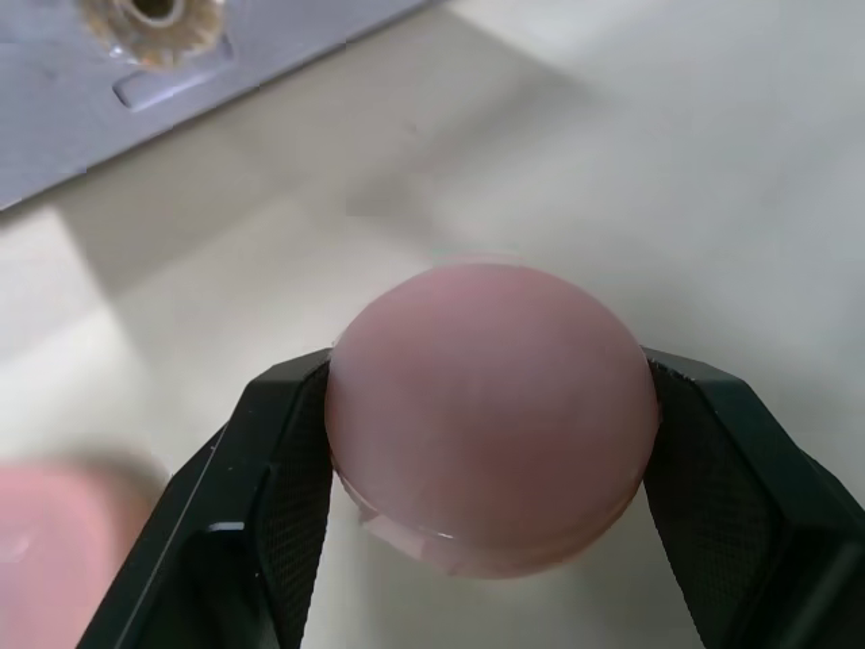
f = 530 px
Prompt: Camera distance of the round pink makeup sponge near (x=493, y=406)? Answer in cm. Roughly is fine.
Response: 8 centimetres.

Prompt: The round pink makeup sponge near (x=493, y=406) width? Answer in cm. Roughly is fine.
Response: 5 centimetres.

